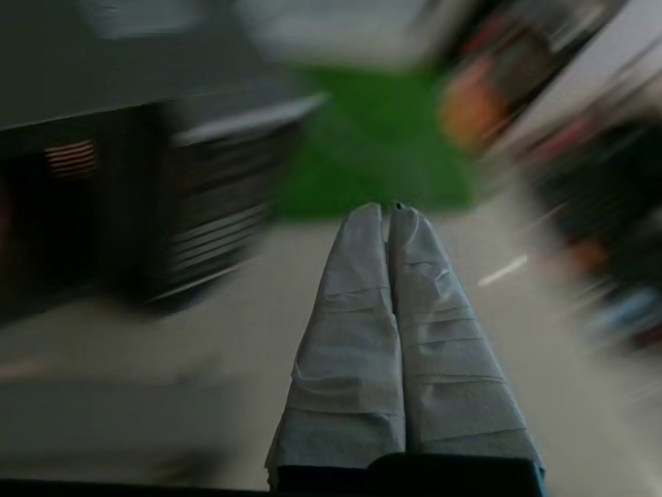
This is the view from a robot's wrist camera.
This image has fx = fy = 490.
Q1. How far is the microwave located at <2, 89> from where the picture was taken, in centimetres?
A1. 24 centimetres

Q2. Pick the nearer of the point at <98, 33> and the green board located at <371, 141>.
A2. the point at <98, 33>

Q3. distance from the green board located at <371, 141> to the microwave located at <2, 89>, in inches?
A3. 21 inches

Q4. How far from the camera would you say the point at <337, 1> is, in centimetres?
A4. 79 centimetres

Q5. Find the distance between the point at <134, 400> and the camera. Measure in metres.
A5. 0.45 metres

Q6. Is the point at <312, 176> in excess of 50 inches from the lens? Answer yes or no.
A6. no

